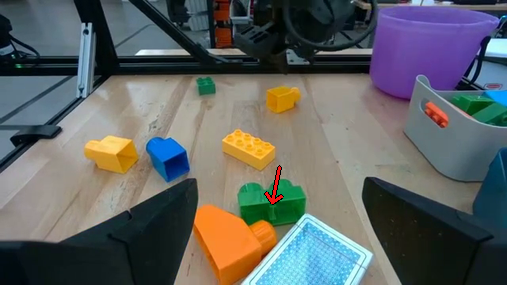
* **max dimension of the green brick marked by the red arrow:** 2.5 inches
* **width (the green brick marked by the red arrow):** 1.5 inches
